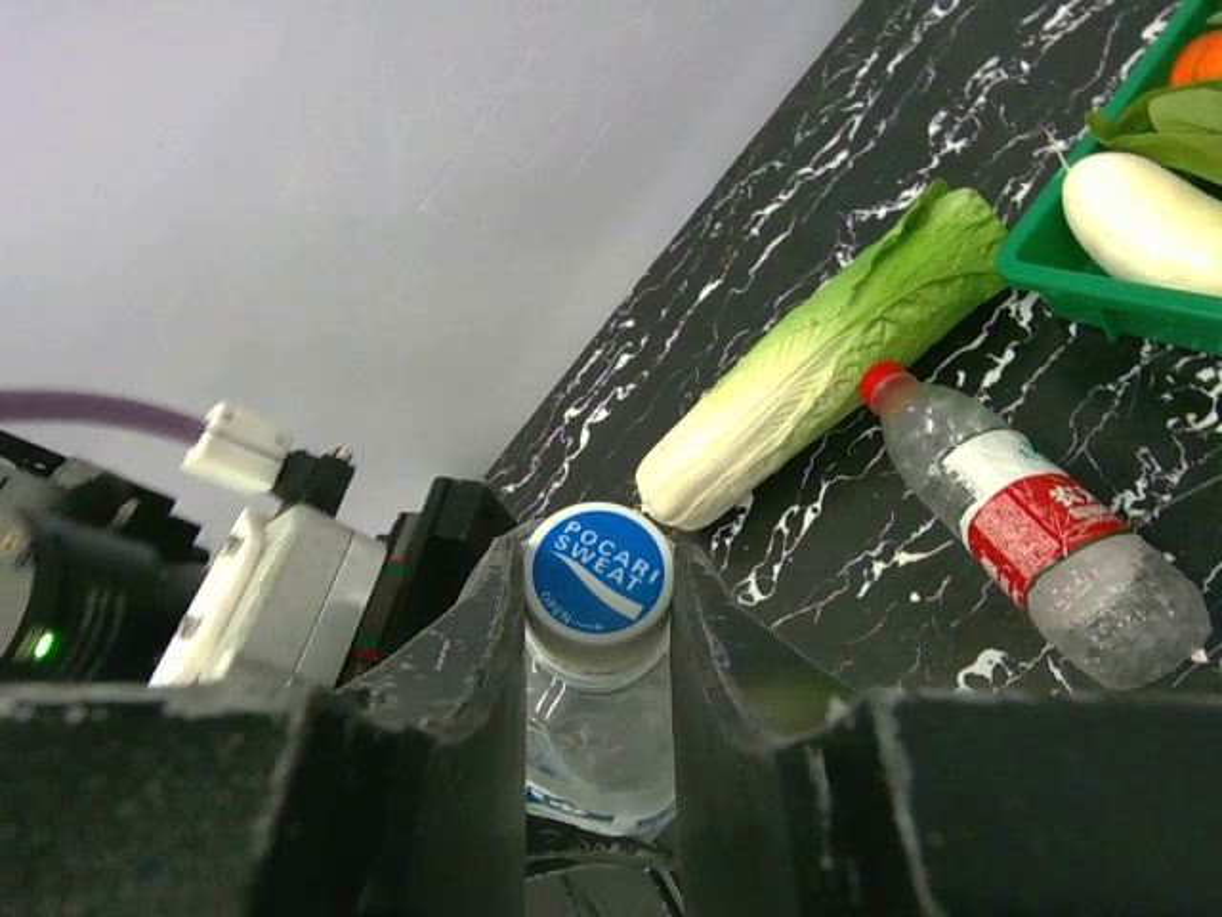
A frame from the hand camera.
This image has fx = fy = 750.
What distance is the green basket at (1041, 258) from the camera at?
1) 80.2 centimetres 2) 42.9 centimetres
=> 2)
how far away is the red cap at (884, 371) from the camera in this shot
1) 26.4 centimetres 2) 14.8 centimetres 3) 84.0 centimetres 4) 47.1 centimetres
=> 4)
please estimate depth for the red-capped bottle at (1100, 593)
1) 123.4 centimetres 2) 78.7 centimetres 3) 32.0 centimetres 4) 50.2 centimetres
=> 3)
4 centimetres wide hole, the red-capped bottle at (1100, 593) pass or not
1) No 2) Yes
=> 1)
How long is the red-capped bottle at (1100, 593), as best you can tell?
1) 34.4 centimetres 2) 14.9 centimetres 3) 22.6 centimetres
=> 3)
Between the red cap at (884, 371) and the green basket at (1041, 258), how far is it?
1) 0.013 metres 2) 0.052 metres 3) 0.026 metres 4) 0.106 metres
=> 4)
